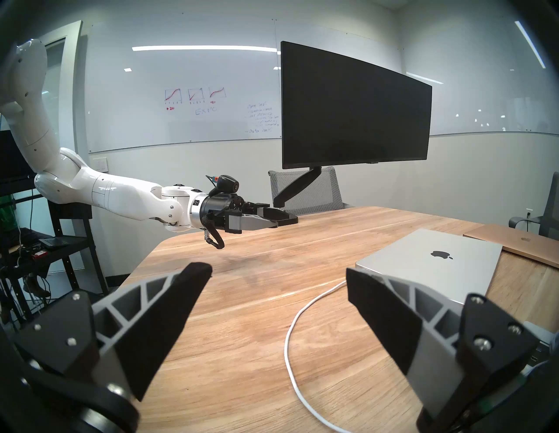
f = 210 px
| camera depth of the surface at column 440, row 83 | 199.2 cm |
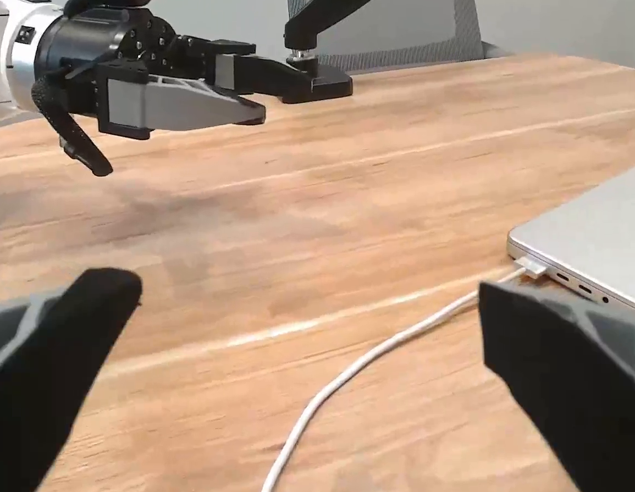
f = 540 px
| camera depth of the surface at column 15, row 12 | 33.3 cm |
